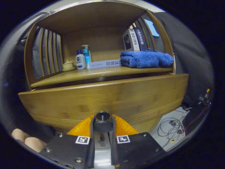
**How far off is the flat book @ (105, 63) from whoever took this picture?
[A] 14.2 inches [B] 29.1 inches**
[A]

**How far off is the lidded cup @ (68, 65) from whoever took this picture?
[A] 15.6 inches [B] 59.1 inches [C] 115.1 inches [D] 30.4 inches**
[A]

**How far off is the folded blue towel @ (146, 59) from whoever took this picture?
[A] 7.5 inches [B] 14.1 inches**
[A]

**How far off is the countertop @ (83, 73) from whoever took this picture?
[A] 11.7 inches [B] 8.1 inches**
[B]

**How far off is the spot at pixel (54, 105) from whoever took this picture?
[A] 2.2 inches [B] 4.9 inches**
[B]

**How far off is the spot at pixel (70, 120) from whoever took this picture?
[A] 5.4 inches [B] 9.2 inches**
[A]

